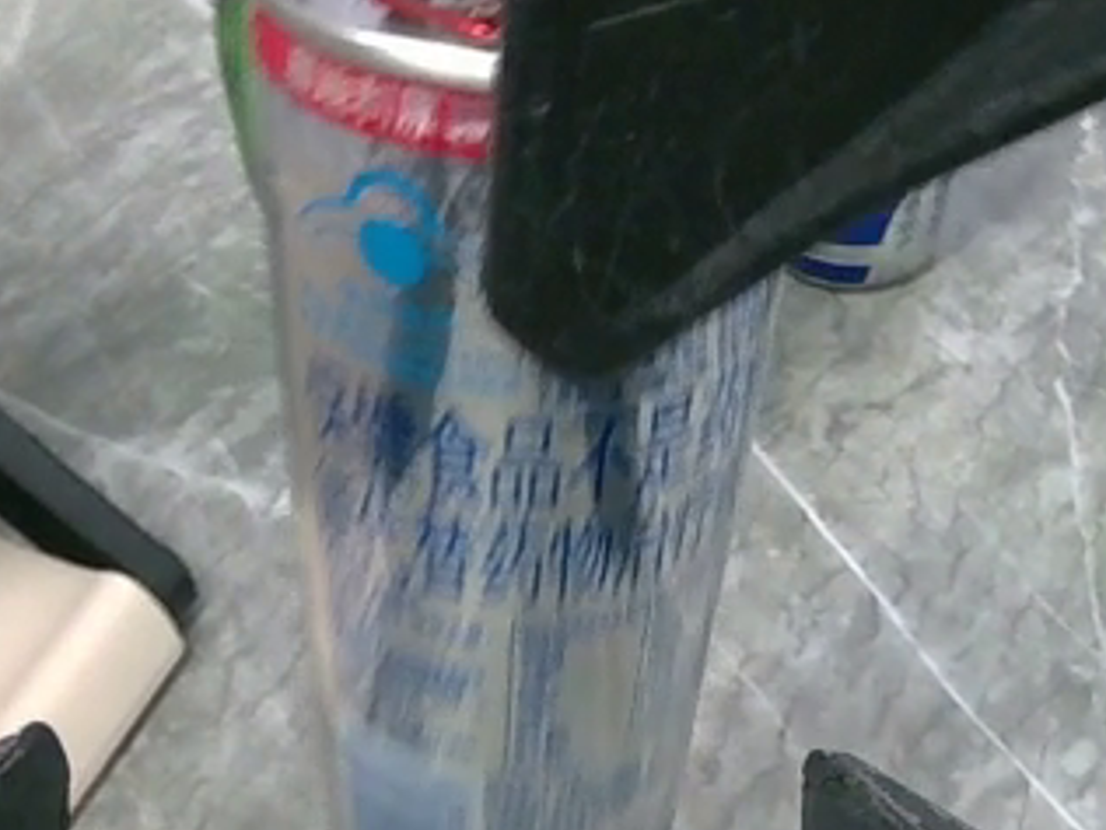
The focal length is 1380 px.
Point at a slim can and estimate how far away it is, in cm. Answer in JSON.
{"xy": [512, 527], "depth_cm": 13.5}
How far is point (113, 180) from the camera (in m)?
0.46
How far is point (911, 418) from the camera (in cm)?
36.5
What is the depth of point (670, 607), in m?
0.15
